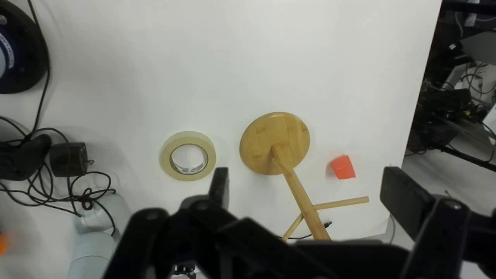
If the tape were pushed sideways until it fit snugly against the black controller, which way would it travel in the photo, right or left?
A: left
B: right
A
If some code reports x(the black controller) > x(the tape) for this photo, which way across the image, right or left, does its x-axis run?
A: right
B: left
B
